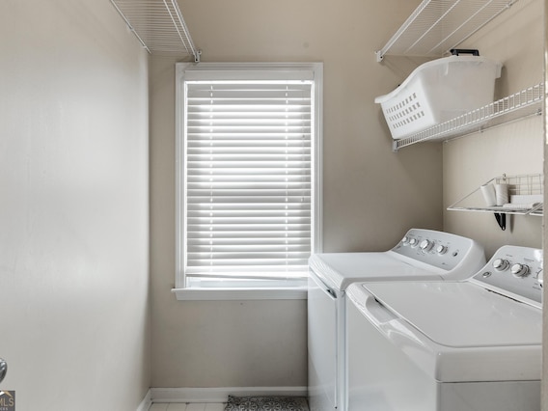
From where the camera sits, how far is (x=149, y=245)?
7.03ft

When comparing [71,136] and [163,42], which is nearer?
[71,136]

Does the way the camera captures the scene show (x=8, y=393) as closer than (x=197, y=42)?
Yes

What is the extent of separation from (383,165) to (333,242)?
59cm

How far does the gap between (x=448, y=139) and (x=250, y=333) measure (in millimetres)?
1731

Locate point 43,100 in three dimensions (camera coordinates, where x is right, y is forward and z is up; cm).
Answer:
(-72, 105, 33)

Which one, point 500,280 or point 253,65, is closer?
point 500,280

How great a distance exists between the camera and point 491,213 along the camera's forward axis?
1760 mm

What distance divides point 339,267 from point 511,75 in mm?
1182

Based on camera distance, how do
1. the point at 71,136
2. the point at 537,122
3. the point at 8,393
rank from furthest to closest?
the point at 537,122 → the point at 71,136 → the point at 8,393

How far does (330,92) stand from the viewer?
87.0 inches

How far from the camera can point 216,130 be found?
7.22ft

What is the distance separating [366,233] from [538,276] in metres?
1.09

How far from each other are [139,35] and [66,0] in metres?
0.73

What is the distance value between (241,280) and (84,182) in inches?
47.5

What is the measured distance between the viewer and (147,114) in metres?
2.09

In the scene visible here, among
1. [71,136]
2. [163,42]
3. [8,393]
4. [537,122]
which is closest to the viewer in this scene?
[8,393]

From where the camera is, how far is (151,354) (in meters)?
2.18

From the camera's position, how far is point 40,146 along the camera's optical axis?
1.03 metres

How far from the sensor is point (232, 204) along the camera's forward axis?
221 centimetres

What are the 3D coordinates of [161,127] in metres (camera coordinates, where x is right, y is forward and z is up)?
(-0.72, 2.17, 0.49)

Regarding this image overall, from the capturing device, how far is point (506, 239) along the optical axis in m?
1.66

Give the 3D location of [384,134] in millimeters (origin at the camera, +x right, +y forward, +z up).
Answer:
(705, 2232, 454)
